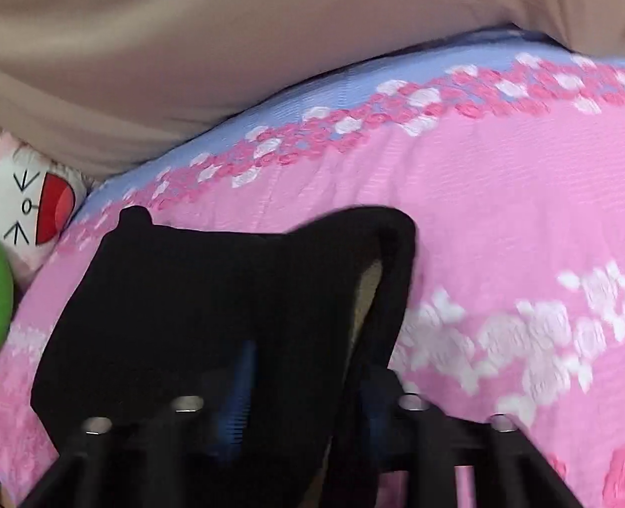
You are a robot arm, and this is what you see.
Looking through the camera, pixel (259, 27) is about 30.6 centimeters away.
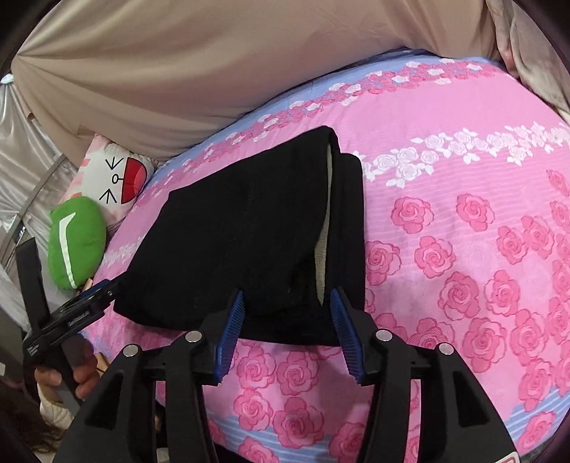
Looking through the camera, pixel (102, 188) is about 61.4 centimeters away.
